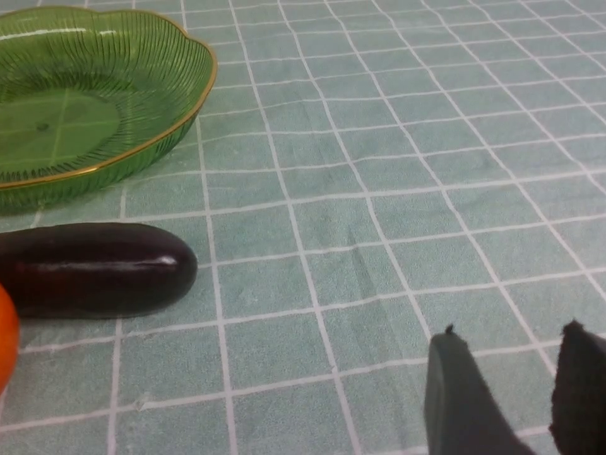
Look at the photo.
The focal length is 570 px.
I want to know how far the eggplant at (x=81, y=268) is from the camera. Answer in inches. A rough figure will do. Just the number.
10
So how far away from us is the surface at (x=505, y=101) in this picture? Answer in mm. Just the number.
446
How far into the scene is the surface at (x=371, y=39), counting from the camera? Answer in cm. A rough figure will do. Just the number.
53
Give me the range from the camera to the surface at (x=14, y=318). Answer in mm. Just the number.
238
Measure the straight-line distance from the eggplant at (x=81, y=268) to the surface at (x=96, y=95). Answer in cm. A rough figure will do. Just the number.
23
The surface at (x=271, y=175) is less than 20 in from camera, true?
Yes
